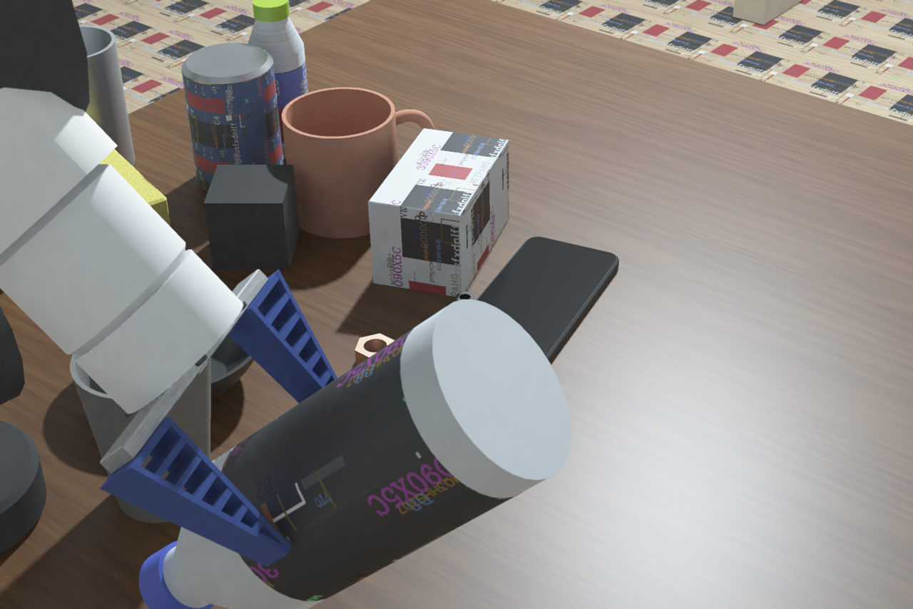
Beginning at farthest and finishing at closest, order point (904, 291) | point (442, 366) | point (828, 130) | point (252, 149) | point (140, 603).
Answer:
point (828, 130)
point (252, 149)
point (904, 291)
point (140, 603)
point (442, 366)

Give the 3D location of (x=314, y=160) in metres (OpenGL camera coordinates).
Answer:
(-0.109, 0.111, -1.165)

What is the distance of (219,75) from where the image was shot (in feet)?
3.93

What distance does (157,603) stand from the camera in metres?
0.58

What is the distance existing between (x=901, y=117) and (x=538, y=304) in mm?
1920

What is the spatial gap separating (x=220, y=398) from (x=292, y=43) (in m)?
0.37

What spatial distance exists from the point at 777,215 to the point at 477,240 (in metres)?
0.25

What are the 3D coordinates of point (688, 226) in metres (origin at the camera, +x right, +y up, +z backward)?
(0.184, 0.062, -1.202)

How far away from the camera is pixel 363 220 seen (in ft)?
3.92

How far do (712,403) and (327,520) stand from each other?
547 mm

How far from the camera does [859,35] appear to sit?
3134mm

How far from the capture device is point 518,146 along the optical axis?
51.98 inches

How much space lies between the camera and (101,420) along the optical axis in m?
0.88

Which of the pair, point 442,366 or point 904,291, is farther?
point 904,291

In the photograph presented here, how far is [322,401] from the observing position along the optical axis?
516mm

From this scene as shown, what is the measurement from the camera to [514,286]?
3.679ft

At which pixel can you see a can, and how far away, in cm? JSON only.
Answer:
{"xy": [231, 108], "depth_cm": 120.7}

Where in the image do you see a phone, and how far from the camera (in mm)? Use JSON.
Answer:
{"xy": [550, 288], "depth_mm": 1118}

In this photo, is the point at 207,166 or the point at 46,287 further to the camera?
the point at 207,166
